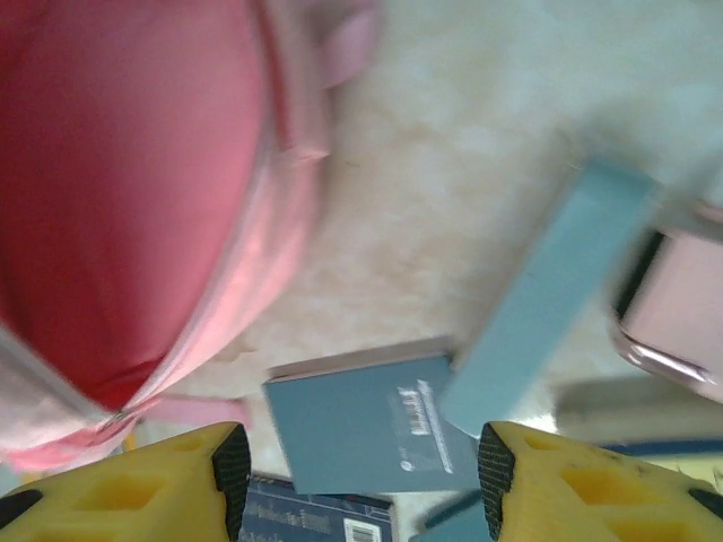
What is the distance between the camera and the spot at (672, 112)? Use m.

approx. 0.217m

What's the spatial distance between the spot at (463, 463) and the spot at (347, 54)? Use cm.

approx. 26.9cm

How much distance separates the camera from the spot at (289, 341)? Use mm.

approx. 336mm

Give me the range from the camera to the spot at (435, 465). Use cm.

approx. 29.0cm

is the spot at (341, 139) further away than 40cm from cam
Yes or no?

no

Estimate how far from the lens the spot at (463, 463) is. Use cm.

approx. 28.2cm

